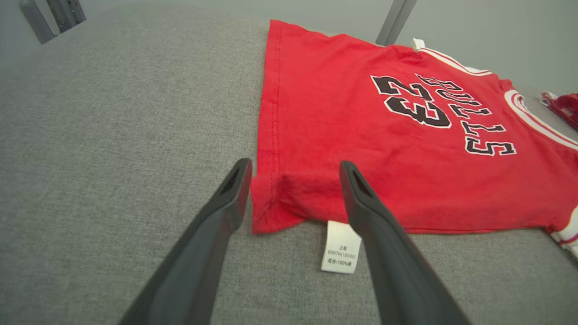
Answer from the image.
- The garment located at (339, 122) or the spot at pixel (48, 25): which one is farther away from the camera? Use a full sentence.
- When the garment located at (339, 122) and the spot at pixel (48, 25) are compared by camera distance, the farther is the spot at pixel (48, 25).
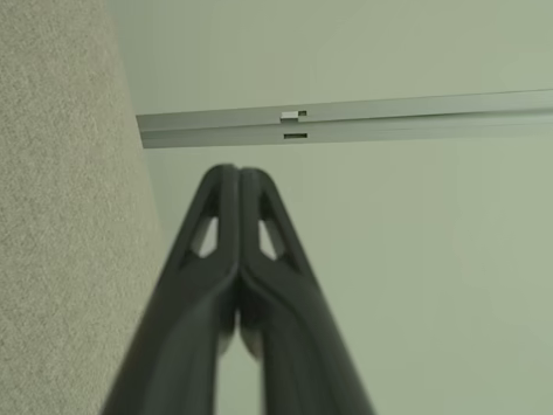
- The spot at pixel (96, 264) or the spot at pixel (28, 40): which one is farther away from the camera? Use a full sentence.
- When the spot at pixel (96, 264) and the spot at pixel (28, 40) are compared by camera distance, the farther is the spot at pixel (96, 264).
